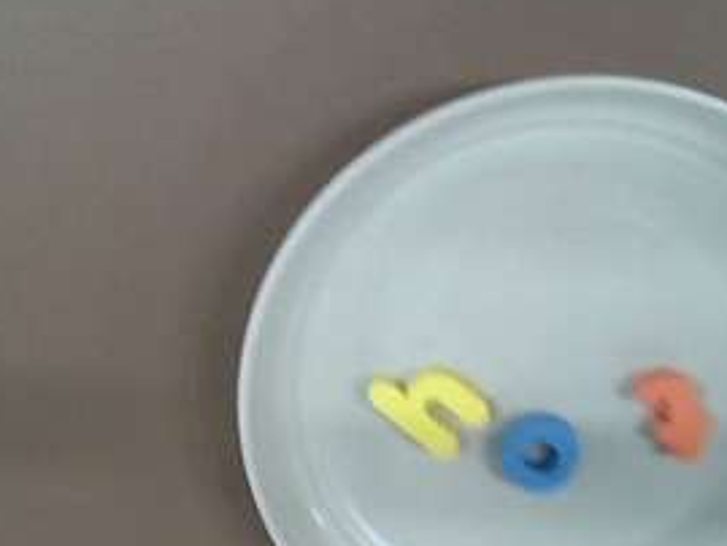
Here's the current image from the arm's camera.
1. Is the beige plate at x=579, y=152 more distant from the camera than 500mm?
No
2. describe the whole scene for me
A light grey-white plate sits on a plain brownish-grey surface and is cut off by the right and bottom edges of the frame. On it are three small pieces: a yellow one shaped like an n or h, a blue ring like an o, and a curved orange-red one. The image is a bit blurry, and no gripper is visible.
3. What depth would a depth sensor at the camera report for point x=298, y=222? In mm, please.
About 324mm
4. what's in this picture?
A pale, round plate on a brownish-grey surface, with a few colourful letter-like pieces on it.
